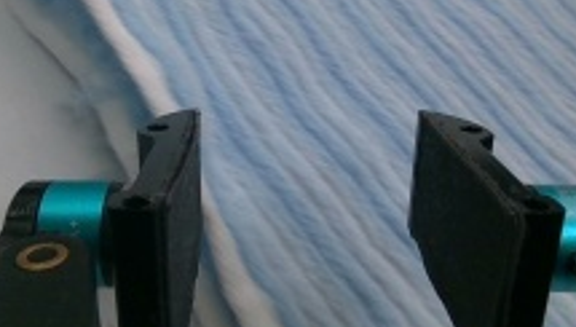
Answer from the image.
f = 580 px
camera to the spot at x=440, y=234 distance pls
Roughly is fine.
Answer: 9 centimetres
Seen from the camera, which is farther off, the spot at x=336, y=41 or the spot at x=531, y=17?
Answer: The spot at x=531, y=17
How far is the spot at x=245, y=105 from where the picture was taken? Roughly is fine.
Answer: 15 centimetres
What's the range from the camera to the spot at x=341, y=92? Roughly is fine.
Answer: 16 centimetres
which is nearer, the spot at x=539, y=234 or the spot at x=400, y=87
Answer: The spot at x=539, y=234
